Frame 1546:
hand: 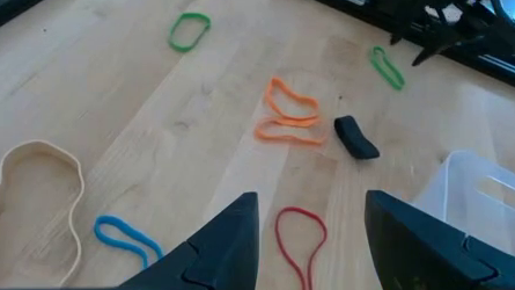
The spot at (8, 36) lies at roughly 14.2 inches from the camera.
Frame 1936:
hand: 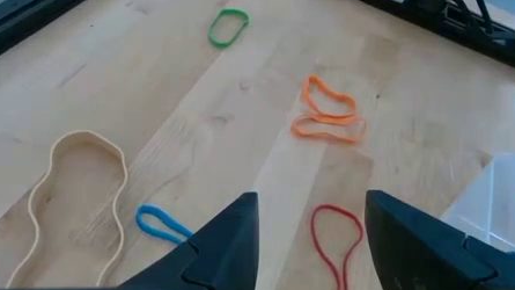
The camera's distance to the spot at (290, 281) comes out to 10.7 inches.
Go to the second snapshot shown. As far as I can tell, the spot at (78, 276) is 9.7 inches from the camera.
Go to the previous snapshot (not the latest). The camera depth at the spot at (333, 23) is 20.5 inches.
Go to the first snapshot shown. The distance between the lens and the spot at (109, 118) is 13.1 inches.
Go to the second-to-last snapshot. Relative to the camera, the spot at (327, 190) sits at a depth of 13.4 inches.
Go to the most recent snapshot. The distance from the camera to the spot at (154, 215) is 11.1 inches.
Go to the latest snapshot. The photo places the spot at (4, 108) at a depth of 12.2 inches.
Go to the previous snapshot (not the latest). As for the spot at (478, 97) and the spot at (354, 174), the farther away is the spot at (478, 97).
